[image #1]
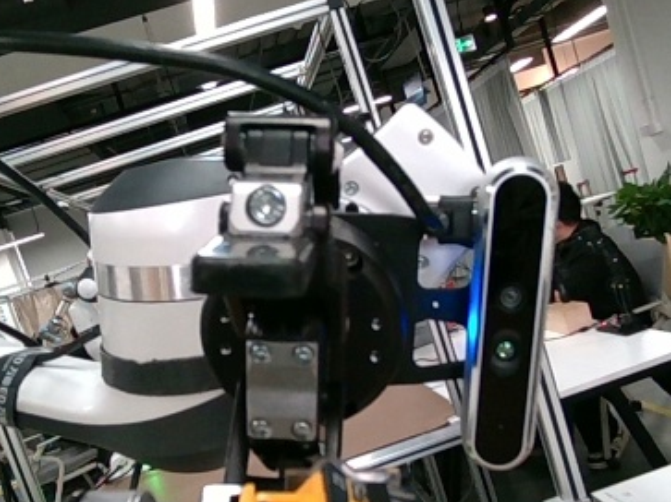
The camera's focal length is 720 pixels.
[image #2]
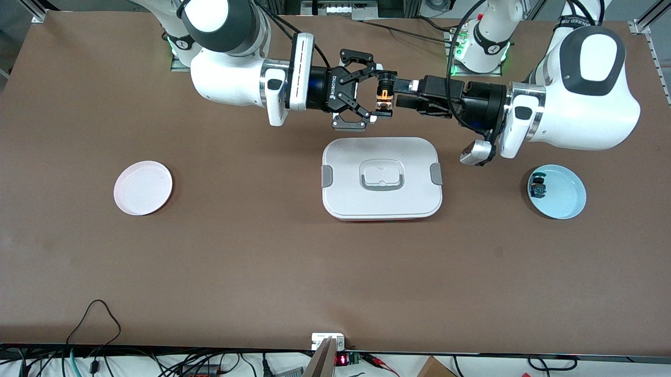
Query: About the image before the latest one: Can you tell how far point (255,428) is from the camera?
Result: roughly 21.3 centimeters
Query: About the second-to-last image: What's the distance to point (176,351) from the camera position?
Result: roughly 31.7 centimeters
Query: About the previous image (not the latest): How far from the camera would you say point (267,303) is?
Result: roughly 21.0 centimeters
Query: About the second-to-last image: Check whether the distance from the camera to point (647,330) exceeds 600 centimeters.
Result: no
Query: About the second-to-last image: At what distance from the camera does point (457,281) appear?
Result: roughly 26.2 centimeters
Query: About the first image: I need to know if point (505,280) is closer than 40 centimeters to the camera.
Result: yes
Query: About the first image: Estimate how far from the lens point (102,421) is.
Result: roughly 35.0 centimeters
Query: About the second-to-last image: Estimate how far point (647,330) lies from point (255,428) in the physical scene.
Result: roughly 235.5 centimeters
